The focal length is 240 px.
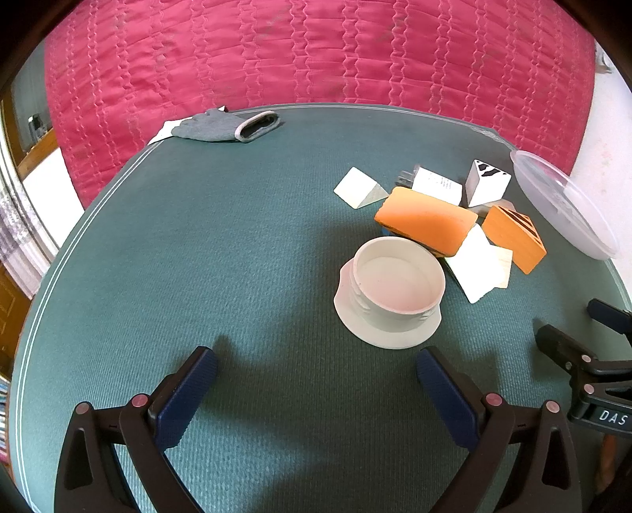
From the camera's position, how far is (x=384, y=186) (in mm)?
203

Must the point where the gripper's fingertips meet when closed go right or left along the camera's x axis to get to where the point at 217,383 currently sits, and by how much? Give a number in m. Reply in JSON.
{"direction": "left", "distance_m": 0.049}

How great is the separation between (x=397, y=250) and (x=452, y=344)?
0.201ft

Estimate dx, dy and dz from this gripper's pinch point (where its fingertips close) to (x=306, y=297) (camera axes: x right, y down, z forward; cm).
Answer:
(-0.6, -2.4, 0.4)

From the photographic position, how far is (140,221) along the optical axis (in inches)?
7.25

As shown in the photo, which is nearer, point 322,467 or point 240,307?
point 322,467

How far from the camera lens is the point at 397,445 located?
8.6cm

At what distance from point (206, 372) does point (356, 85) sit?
0.540 meters

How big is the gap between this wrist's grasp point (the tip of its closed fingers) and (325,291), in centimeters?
2.8

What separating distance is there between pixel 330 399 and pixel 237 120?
1.236ft

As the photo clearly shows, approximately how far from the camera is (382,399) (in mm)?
100

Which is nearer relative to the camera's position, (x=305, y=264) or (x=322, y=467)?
(x=322, y=467)

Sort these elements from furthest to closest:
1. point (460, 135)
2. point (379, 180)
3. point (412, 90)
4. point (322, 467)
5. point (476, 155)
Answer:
point (412, 90) > point (460, 135) > point (476, 155) > point (379, 180) > point (322, 467)

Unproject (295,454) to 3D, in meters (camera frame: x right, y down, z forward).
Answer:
(-0.010, 0.077, 0.086)

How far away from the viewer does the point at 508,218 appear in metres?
0.140

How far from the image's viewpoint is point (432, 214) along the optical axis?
12.4cm

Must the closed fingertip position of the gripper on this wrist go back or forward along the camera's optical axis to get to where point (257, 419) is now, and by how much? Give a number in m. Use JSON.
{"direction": "back", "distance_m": 0.035}

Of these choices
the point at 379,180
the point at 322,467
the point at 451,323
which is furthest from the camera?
the point at 379,180

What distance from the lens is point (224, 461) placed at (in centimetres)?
8.1

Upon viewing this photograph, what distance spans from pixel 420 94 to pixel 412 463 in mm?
603

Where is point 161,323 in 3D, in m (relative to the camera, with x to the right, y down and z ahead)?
(-0.094, 0.028, 0.123)

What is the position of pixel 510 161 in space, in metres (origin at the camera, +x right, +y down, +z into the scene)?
(0.336, -0.204, 0.289)

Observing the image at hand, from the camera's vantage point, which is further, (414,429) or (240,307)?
(240,307)

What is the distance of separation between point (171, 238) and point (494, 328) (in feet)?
0.784

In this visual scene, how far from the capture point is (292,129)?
0.976 ft

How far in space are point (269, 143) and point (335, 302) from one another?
0.236 metres

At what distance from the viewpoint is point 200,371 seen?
0.297ft
